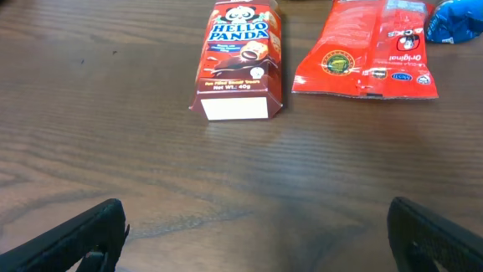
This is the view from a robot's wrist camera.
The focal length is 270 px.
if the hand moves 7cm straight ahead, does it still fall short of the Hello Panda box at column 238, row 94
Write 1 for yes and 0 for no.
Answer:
1
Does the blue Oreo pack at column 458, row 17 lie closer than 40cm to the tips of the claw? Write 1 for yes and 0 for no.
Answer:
1
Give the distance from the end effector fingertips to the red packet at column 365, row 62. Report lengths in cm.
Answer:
18.6cm
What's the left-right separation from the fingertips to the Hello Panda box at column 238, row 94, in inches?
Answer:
0.4in to the left
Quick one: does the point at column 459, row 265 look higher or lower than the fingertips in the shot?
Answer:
lower
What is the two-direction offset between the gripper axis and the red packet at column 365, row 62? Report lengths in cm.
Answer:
9.5cm to the right / 2.0cm up
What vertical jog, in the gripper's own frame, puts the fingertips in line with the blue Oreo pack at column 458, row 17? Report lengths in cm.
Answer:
5.3cm up
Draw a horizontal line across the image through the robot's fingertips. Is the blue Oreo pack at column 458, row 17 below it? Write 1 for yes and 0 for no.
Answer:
0
